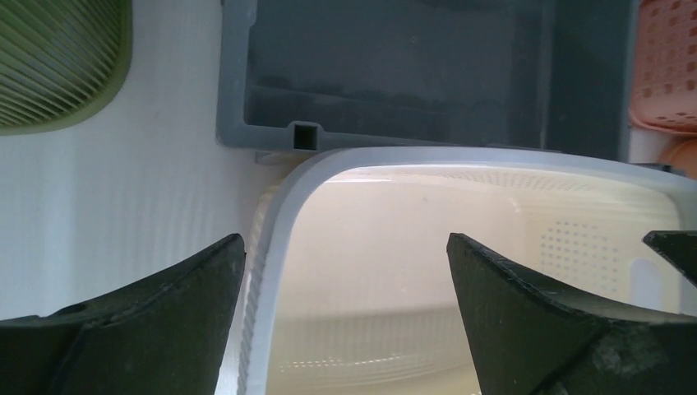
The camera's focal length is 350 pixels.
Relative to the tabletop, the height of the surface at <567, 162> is 17.2 cm.
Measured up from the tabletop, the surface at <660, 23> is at 3.7 cm.
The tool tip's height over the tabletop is 20.7 cm.
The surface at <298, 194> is 17.0 cm above the tabletop.
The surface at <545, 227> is 3.7 cm above the tabletop.
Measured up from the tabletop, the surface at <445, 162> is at 18.1 cm.
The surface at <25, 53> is 8.4 cm above the tabletop.
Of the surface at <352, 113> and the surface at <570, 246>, the surface at <352, 113> is lower.
